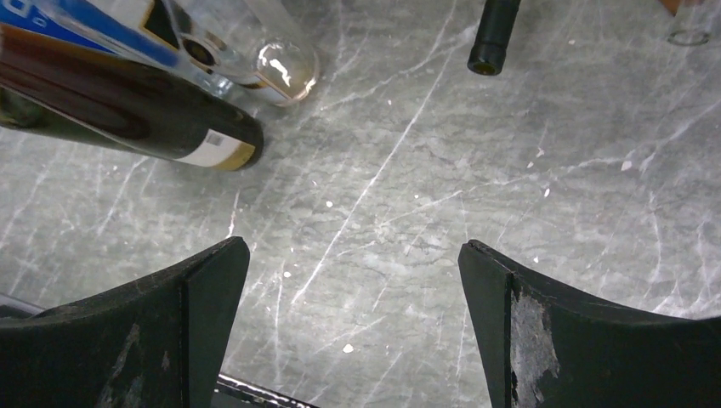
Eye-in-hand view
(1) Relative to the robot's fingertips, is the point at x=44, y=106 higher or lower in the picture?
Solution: In the picture, the point at x=44, y=106 appears higher than the robot's fingertips.
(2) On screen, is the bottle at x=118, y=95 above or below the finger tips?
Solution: In the frame, the bottle at x=118, y=95 is above the finger tips.
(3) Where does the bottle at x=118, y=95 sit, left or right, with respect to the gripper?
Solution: Easy: left.
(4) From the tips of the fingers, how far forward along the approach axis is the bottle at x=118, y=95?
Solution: 5.9 in more.
